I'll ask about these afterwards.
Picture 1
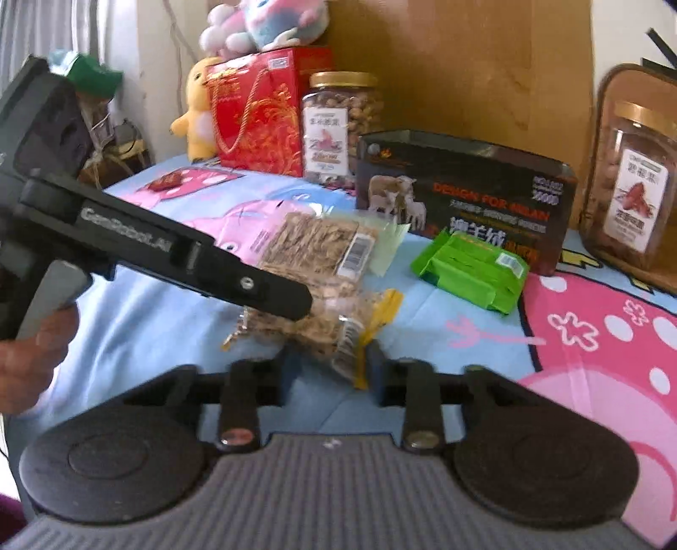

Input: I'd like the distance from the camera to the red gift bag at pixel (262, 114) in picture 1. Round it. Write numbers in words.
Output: forty-one centimetres
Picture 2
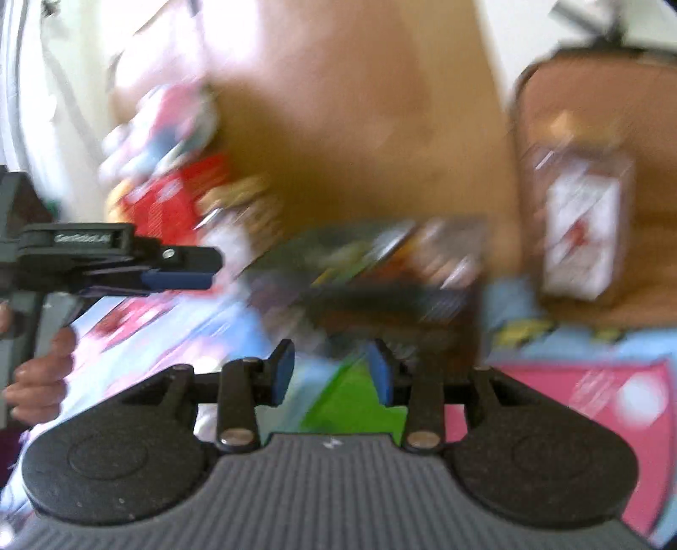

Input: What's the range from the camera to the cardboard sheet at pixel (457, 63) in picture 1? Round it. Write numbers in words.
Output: thirty-three centimetres
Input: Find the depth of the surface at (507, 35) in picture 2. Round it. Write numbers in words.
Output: twenty-two centimetres
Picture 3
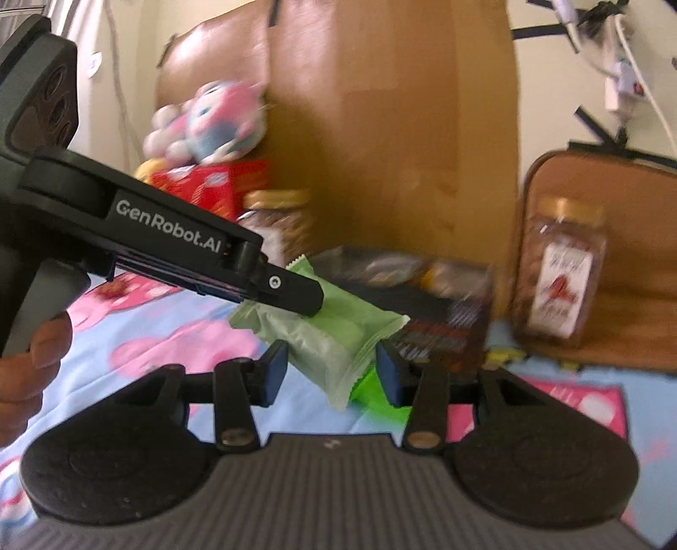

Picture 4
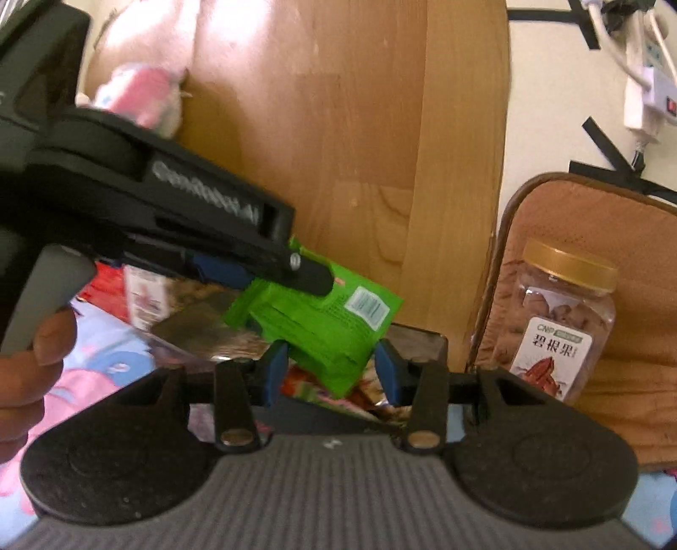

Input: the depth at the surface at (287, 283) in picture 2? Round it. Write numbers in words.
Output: twenty-four centimetres
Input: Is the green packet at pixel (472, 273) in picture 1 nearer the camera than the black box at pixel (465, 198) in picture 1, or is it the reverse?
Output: the green packet
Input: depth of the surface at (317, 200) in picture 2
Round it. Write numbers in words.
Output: forty-four centimetres
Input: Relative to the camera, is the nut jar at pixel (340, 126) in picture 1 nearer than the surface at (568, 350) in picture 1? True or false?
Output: false
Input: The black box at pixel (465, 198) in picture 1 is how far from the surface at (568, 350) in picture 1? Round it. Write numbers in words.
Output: fourteen centimetres
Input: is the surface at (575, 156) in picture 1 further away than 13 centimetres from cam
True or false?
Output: true
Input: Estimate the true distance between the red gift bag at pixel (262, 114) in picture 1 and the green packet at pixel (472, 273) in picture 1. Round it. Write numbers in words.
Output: thirty-seven centimetres
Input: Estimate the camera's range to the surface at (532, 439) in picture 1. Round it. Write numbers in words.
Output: five centimetres
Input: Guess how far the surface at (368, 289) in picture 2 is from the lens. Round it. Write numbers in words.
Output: twenty centimetres
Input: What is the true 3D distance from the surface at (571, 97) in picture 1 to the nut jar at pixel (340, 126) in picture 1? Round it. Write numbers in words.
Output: thirty centimetres
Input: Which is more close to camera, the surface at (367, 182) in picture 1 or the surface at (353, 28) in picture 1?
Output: the surface at (367, 182) in picture 1
